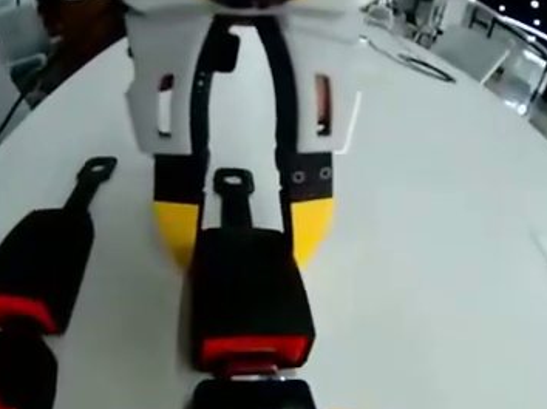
(1) Would pixel (138, 42) be more than 200 mm from the camera in this shot?
A: No
B: Yes
Solution: A
(2) How far away from the viewer does pixel (407, 19) sit?
A: 7000 mm
B: 4595 mm
C: 3016 mm
Solution: B
(3) Which has the lower depth value, pixel (411, 64) or pixel (176, 111)?
A: pixel (411, 64)
B: pixel (176, 111)
Solution: B
(4) Give the depth of pixel (379, 64) relative to the camera.
A: 462 mm
B: 681 mm
C: 313 mm
D: 1006 mm
Solution: B
(5) Pick the farther one: pixel (156, 321) or pixel (99, 170).
A: pixel (156, 321)
B: pixel (99, 170)
Solution: B
(6) Estimate, in the real 3D scene, the distance from pixel (411, 64) to pixel (99, 170).
A: 873 mm
B: 1514 mm
C: 504 mm
Solution: A
